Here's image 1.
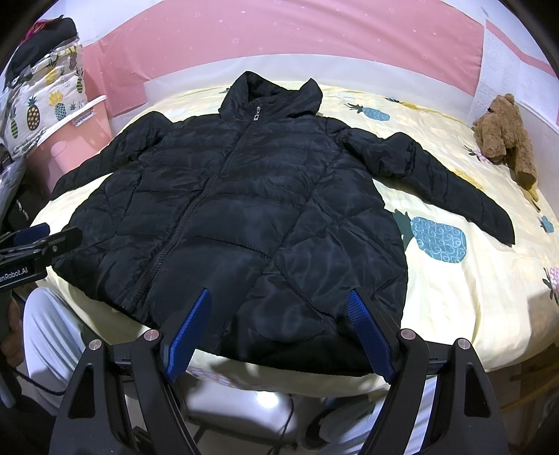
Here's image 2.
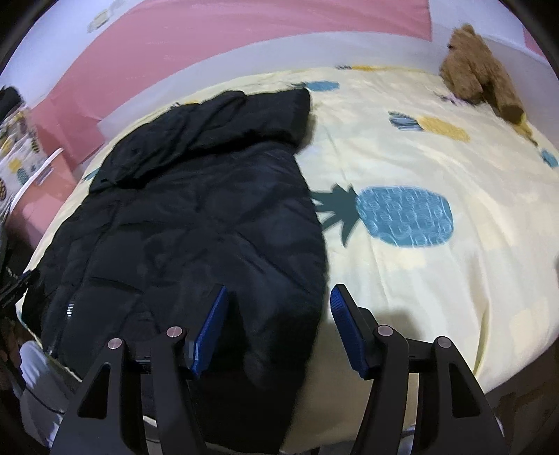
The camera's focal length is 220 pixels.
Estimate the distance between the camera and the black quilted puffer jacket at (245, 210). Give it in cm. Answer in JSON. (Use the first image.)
{"answer_cm": 23.9}
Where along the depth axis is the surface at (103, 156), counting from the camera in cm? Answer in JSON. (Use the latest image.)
{"answer_cm": 61.4}
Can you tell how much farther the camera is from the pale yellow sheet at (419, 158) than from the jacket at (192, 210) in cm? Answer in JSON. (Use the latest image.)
{"answer_cm": 3.8}
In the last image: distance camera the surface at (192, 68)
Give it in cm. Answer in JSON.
{"answer_cm": 64.4}
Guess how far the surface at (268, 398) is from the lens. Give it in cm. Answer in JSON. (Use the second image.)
{"answer_cm": 9.2}
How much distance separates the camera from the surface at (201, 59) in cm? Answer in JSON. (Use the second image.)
{"answer_cm": 61.6}
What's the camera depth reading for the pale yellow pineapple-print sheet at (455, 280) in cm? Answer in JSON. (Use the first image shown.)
{"answer_cm": 20.8}
